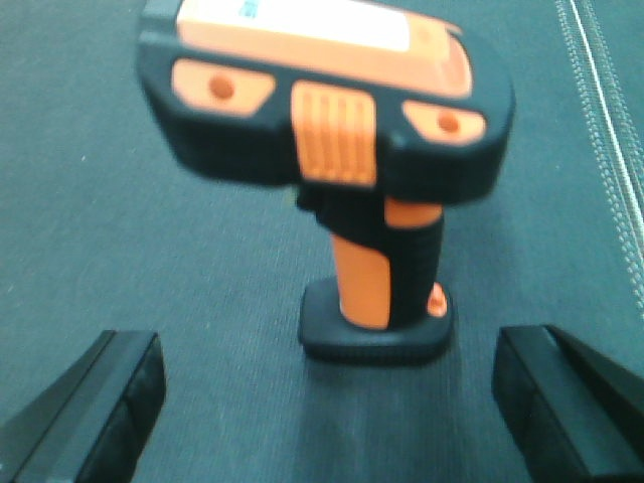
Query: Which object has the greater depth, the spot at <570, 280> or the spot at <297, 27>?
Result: spot at <570, 280>
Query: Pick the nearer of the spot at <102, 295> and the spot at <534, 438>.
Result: spot at <534, 438>
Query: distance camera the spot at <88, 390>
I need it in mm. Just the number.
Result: 87
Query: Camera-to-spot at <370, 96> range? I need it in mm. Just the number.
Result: 130
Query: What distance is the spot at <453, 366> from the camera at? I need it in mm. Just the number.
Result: 251
